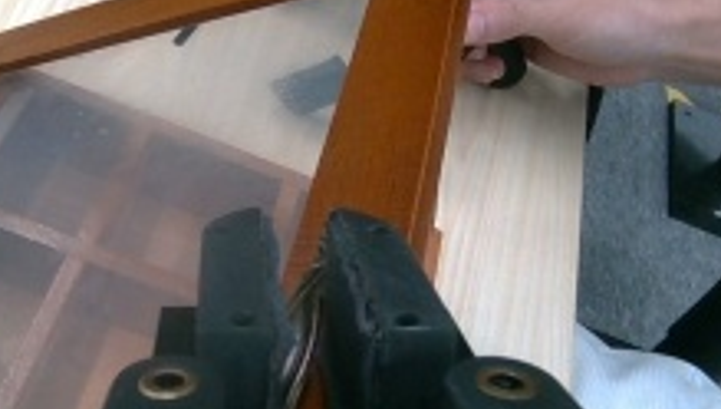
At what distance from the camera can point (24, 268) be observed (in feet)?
0.69

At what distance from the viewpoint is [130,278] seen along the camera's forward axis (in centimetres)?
19.5

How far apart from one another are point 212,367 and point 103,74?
0.21 metres

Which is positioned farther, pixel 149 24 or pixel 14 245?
pixel 149 24

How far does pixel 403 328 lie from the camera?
0.259ft

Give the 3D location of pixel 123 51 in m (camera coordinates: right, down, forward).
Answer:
(-0.088, -0.057, 0.255)

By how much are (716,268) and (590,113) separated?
113.7cm

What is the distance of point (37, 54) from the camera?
0.27m

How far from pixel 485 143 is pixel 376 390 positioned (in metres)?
0.35

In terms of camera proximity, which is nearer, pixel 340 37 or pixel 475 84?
pixel 340 37

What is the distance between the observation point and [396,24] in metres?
0.19

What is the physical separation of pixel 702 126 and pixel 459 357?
5.689 feet

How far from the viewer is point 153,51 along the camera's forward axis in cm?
24.8

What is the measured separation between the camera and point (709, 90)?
1.74 metres

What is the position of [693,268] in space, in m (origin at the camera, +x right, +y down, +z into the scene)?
(0.602, 0.121, 1.452)

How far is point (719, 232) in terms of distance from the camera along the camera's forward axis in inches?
60.05

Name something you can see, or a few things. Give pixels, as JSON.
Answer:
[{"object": "small brass handle", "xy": [284, 400]}, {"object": "glass-paned lid", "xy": [189, 110]}]

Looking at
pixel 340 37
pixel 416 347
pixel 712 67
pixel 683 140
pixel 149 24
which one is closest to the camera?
pixel 416 347
